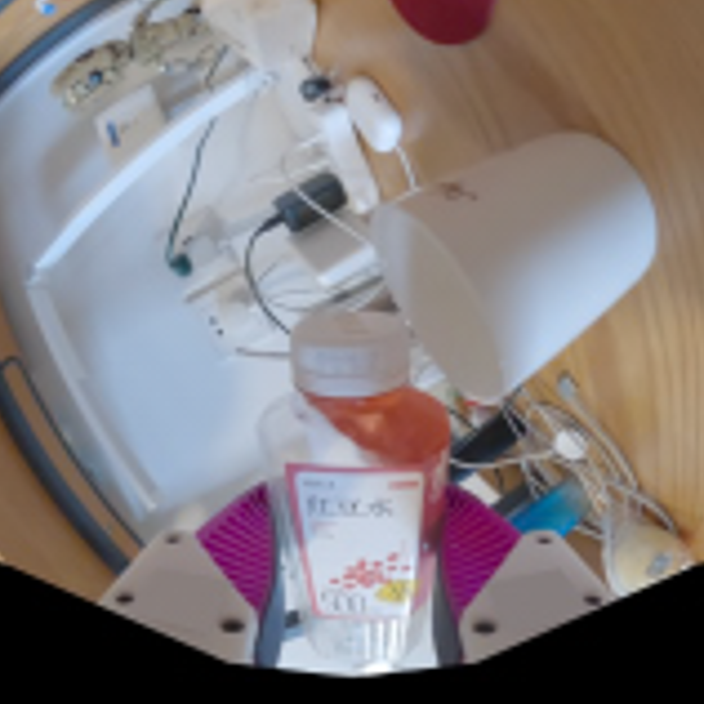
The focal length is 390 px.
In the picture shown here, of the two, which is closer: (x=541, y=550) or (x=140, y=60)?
(x=541, y=550)

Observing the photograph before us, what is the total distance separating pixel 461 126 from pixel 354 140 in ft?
0.523

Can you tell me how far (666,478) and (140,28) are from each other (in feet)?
1.901

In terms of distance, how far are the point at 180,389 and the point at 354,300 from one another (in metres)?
0.266

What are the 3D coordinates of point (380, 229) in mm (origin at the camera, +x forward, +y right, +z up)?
(127, 10, 41)

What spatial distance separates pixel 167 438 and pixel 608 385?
49.2 cm

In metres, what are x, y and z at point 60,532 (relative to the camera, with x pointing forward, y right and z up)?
(0.309, -0.332, -0.216)

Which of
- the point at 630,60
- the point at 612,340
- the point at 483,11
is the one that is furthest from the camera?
the point at 612,340

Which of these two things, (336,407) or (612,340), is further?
(612,340)

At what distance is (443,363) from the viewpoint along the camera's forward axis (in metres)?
0.147

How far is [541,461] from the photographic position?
0.311 m

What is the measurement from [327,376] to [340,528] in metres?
0.047

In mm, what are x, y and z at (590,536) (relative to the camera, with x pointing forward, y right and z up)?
(261, 205, -165)

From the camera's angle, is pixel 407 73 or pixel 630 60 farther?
pixel 407 73

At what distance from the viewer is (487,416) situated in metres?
0.378

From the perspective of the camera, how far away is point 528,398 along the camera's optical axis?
0.954 feet

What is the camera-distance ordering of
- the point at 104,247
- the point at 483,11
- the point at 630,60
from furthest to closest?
the point at 104,247
the point at 483,11
the point at 630,60

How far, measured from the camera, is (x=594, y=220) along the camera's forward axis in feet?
0.322

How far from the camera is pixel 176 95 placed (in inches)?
14.87

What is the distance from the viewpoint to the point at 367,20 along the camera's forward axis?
17.9cm

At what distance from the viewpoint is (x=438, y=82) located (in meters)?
0.172

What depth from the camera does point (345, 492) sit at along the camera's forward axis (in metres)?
0.104

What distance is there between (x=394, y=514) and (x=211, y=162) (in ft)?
1.489
